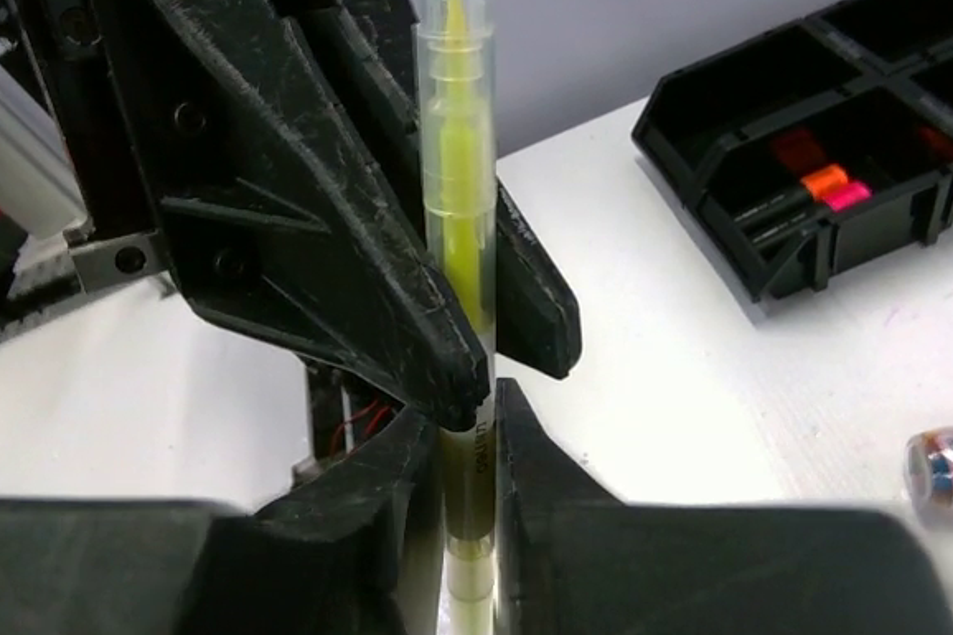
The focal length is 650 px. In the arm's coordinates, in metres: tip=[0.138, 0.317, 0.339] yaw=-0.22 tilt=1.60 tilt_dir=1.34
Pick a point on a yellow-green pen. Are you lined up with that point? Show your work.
Yellow-green pen: pixel (455, 33)
Going straight down, the gripper lands at: (472, 393)
Offset right in the picture ≈ 0.028 m (as if seen from straight overhead; perspective puts the point's pixel left of the landing spot)
Offset up in the picture ≈ -0.008 m (as if seen from straight overhead; perspective puts the point's pixel above the landing spot)
Picture right, in the arm's axes = (cos(yaw), sin(yaw)) = (cos(-0.22), sin(-0.22)) = (0.976, -0.218)
Picture up, in the arm's axes = (-sin(yaw), cos(yaw)) = (0.218, 0.976)
Move = offset right × picture right + offset up × picture up = 0.028 × (0.976, -0.218) + (-0.008) × (0.218, 0.976) = (0.026, -0.014) m
Target = tip + move = (0.138, 0.317) + (0.026, -0.014) = (0.164, 0.303) m
Distance to move = √(0.026² + (-0.014)²) = 0.030 m
Lined up (within 0.02 m)? 0.030 ≥ 0.02, so no
